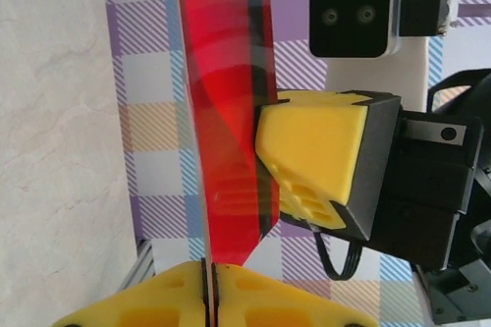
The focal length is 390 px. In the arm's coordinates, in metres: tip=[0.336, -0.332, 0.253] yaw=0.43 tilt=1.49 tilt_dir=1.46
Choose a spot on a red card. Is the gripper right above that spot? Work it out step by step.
Red card: at (217, 78)
Spot straight below the gripper: left of the picture
Gap right in the picture ≈ -0.015 m (measured in the arm's xy plane; from this camera angle, the point appears right of the landing spot)
Gap up in the picture ≈ 0.052 m
Picture right, in the arm's axes = (cos(yaw), sin(yaw)) = (cos(0.43), sin(0.43)) = (0.909, 0.417)
Picture up, in the arm's axes = (-sin(yaw), cos(yaw)) = (-0.417, 0.909)
Move = gap right · picture right + gap up · picture up = -0.015 · (0.909, 0.417) + 0.052 · (-0.417, 0.909) = (-0.035, 0.041) m
Goal = tip + move = (0.336, -0.332) + (-0.035, 0.041) = (0.301, -0.291) m
Length of the move = √((-0.035)² + 0.041²) = 0.054 m
Lined up (within 0.02 m)? 0.054 ≥ 0.02, so no
